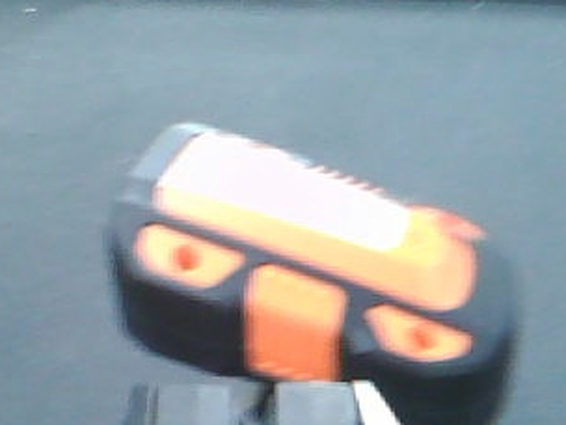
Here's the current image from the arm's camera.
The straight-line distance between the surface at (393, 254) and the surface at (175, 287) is 5 cm.
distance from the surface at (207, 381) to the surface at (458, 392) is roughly 20 cm
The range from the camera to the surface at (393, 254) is 22 cm.
